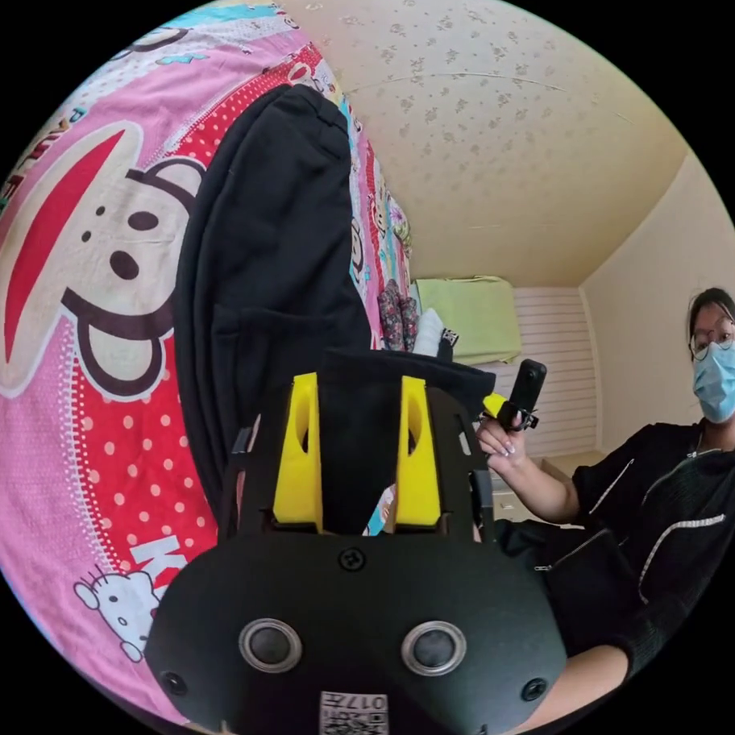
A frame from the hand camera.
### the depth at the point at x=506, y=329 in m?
2.864 metres

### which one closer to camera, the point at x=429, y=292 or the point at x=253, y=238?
the point at x=253, y=238

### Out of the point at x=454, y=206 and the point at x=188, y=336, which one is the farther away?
the point at x=454, y=206

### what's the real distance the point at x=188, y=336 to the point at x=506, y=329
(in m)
3.482 metres

